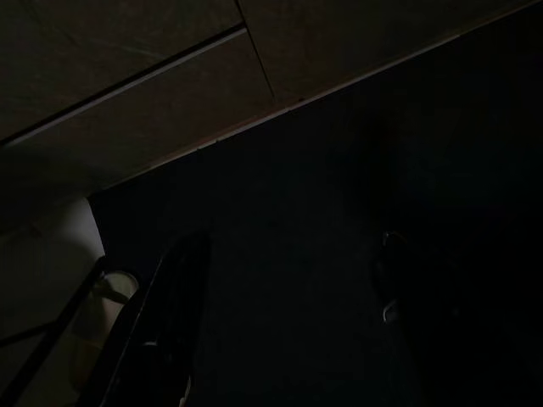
Question: What's the distance from my viewpoint to the floor mat located at (x=340, y=211)? Report lengths in inches. Reply in plain English.
Answer: The image puts the floor mat located at (x=340, y=211) at a depth of 26.6 inches.

Question: distance from camera to the point at (x=181, y=97)? Report lengths in inches. Reply in plain English.
Answer: From where the picture was taken, the point at (x=181, y=97) is about 17.8 inches away.

Question: Where along the depth axis is the point at (x=200, y=84), counting from the camera? Report lengths in inches. Reply in plain English.
Answer: Along the camera's viewing axis, the point at (x=200, y=84) is 17.3 inches out.

Question: Any idea how far the point at (x=239, y=262) is from the floor mat located at (x=340, y=211)? Report lengths in inches. Reply in plain English.
Answer: Straight-line distance, the point at (x=239, y=262) to the floor mat located at (x=340, y=211): 8.9 inches.

